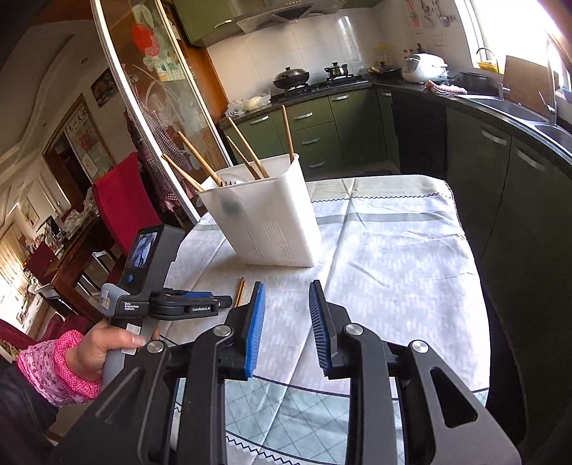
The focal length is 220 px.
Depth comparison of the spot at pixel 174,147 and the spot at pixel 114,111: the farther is the spot at pixel 114,111.
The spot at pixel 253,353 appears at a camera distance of 79 millimeters.
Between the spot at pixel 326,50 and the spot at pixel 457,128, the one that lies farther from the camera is the spot at pixel 326,50.
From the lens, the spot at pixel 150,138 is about 770 millimeters away.
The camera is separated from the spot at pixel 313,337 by 246 millimeters.
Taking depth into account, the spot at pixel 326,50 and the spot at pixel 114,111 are 2554 millimeters apart.
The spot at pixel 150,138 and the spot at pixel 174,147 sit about 218 millimeters from each other.
